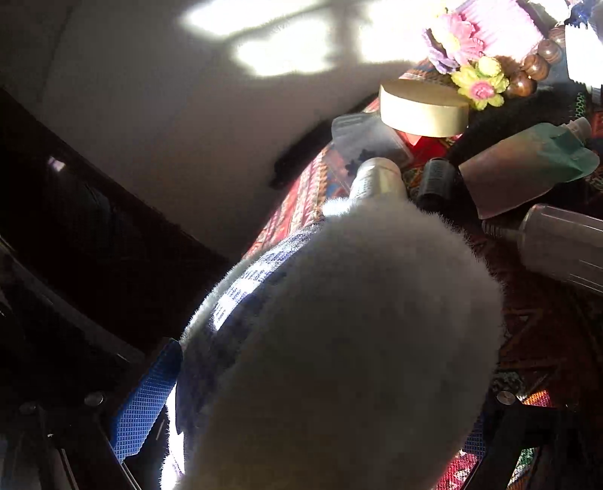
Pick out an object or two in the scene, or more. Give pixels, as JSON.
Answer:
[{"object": "green-ended pouch", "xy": [528, 173]}, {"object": "small black roller", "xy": [437, 181]}, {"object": "clear bottle", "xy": [565, 248]}, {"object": "round cream tin", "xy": [421, 107]}, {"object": "silver-capped tube", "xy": [377, 181]}]

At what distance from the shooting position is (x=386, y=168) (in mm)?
172

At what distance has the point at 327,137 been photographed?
1.979 ft
